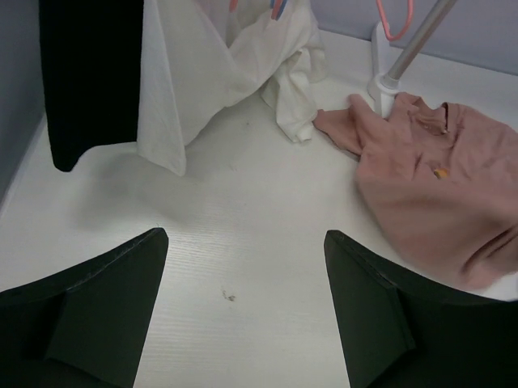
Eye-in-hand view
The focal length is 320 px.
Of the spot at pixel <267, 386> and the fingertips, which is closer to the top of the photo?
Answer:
The fingertips
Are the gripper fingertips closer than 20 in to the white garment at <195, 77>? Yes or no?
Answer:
Yes
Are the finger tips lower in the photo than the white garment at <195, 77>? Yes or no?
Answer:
Yes
